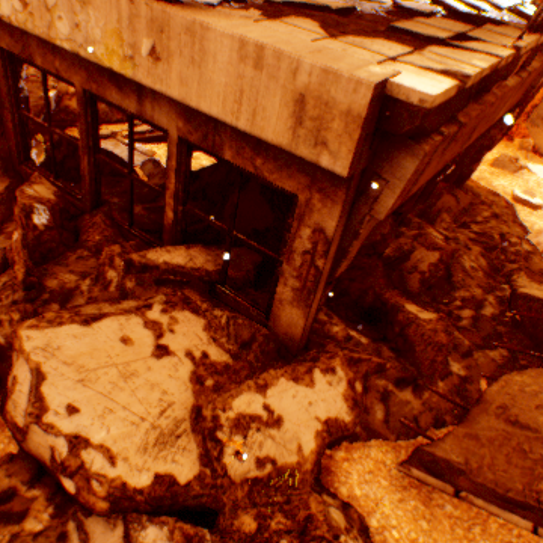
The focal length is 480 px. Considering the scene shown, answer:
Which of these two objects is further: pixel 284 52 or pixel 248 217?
pixel 248 217

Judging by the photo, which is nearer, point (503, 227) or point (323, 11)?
point (323, 11)

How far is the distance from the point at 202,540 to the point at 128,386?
1.32 meters

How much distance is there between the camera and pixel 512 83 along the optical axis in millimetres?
5457

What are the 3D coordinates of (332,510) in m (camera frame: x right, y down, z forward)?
(0.48, 1.94, 3.95)

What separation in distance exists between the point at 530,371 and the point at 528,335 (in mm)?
1565

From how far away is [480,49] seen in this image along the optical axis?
449 cm

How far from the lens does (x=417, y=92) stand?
319cm

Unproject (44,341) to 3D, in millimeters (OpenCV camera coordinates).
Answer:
(-1882, 579, 3880)

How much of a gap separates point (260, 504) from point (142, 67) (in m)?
3.77

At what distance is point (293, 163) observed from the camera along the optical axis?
387 centimetres

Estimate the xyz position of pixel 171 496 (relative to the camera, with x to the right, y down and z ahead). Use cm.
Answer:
(-77, 171, 363)

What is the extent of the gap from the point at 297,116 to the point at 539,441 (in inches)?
122

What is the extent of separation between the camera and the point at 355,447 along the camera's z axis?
15.2ft

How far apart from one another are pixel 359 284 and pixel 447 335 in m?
1.13

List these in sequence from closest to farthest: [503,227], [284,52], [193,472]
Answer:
1. [284,52]
2. [193,472]
3. [503,227]

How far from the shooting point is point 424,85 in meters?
3.29

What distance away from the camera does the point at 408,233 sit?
640cm

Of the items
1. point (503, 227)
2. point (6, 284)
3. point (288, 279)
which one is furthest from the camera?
point (503, 227)

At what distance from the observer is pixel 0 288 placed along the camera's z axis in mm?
4839

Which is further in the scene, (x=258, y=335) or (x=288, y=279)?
(x=258, y=335)

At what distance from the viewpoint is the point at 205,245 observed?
529cm

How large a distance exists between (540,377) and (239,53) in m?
3.82
